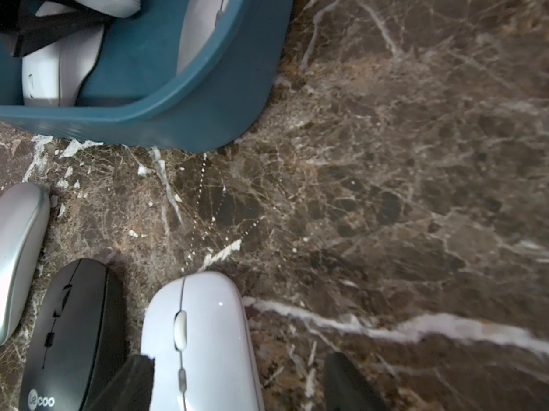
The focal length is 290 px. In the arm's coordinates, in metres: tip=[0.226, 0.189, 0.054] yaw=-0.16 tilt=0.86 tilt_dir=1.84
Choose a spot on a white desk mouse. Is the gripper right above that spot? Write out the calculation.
White desk mouse: pixel (202, 373)
Going straight down, the gripper lands at: (278, 352)
Offset right in the picture ≈ -0.026 m
Offset up in the picture ≈ -0.006 m
Picture right, in the arm's axes = (cos(yaw), sin(yaw)) = (cos(-0.16), sin(-0.16)) = (0.987, -0.159)
Picture up, in the arm's axes = (-sin(yaw), cos(yaw)) = (0.159, 0.987)
Move = offset right · picture right + offset up · picture up = -0.026 · (0.987, -0.159) + (-0.006) · (0.159, 0.987) = (-0.027, -0.002) m
New position = tip + move = (0.226, 0.189) + (-0.027, -0.002) = (0.199, 0.187) m
Length of the move = √((-0.027)² + (-0.002)²) = 0.027 m
Lined up (within 0.02 m)? 0.027 ≥ 0.02, so no
